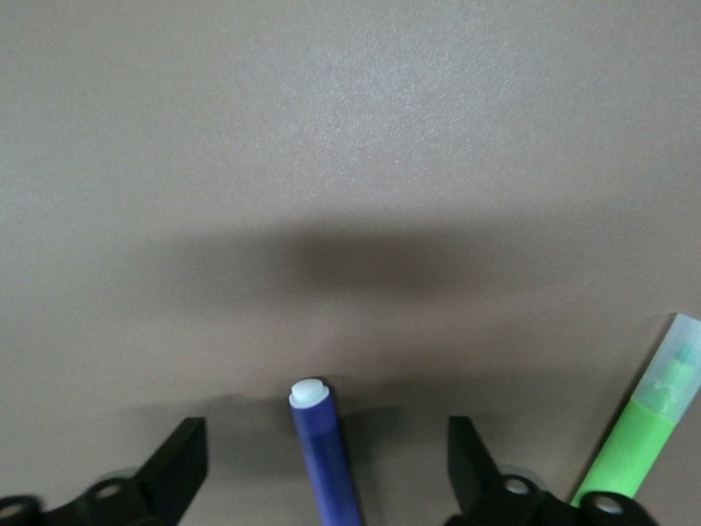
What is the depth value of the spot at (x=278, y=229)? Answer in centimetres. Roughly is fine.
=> Somewhere near 14 centimetres.
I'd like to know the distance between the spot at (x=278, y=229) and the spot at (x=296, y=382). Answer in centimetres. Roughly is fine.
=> About 6 centimetres.
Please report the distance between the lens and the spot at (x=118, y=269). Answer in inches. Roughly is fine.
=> Roughly 6 inches from the viewpoint.
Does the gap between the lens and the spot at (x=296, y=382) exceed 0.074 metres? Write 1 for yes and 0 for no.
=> 1
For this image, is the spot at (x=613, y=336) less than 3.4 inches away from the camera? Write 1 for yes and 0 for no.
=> 0
